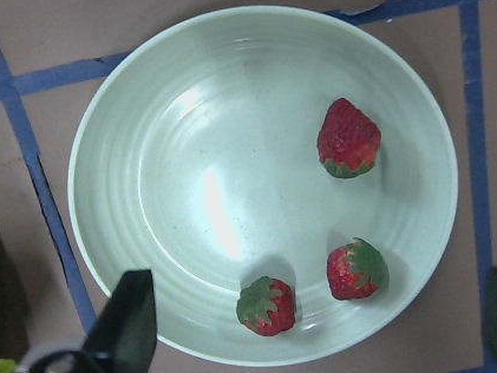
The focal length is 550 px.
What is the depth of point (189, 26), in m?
0.25
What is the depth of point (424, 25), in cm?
27.8
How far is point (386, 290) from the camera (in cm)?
30.8
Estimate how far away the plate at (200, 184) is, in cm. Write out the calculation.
Real size ≈ 19.2 cm
Edge pixels: (69, 185), (456, 185)
Size in the image = 456 - 69 = 387 px
Depth = focal length · real size / size in the image = 550 · 19.2 / 387 = 27.3 cm
